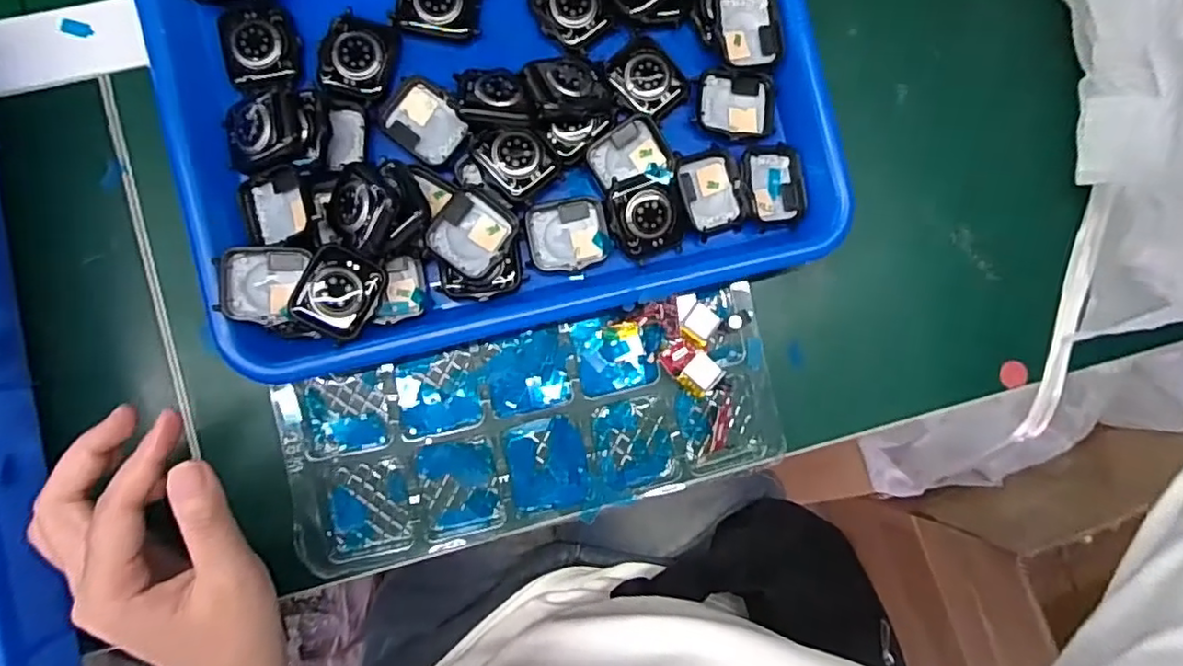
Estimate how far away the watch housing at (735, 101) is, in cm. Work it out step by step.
Edges: (697, 105), (772, 105)
Physical size ≈ 4.1 cm
Apparent size = 772 − 697 = 75 px
Focal length ≈ 630 px
Distance from the camera = focal length × physical size ÷ apparent size = 630 × 4.1 ÷ 75 = 34.4 cm
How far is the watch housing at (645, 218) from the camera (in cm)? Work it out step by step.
Edges: (642, 176), (642, 260)
Physical size ≈ 4.4 cm
Apparent size = 260 − 176 = 84 px
Distance from the camera = focal length × physical size ÷ apparent size = 630 × 4.4 ÷ 84 = 33.0 cm
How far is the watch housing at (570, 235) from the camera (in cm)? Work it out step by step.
Edges: (526, 234), (607, 234)
Physical size ≈ 4.3 cm
Apparent size = 607 − 526 = 81 px
Distance from the camera = focal length × physical size ÷ apparent size = 630 × 4.3 ÷ 81 = 33.4 cm
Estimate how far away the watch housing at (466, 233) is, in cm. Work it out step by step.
Edges: (494, 200), (447, 263)
Physical size ≈ 3.9 cm
Apparent size = √((494 − 447)² + (263 − 200)²) = 79 px
Distance from the camera = focal length × physical size ÷ apparent size = 630 × 3.9 ÷ 79 = 31.1 cm
